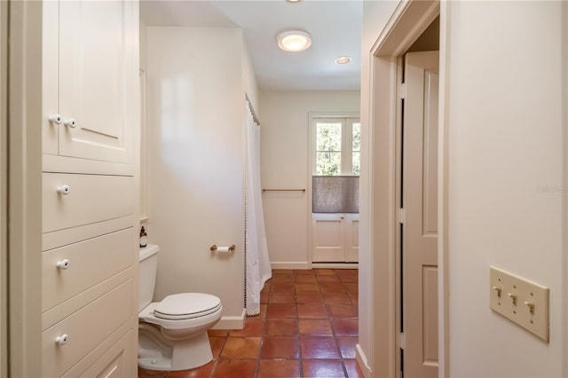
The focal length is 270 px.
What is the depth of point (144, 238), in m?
2.06
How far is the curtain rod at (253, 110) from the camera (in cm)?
304.7
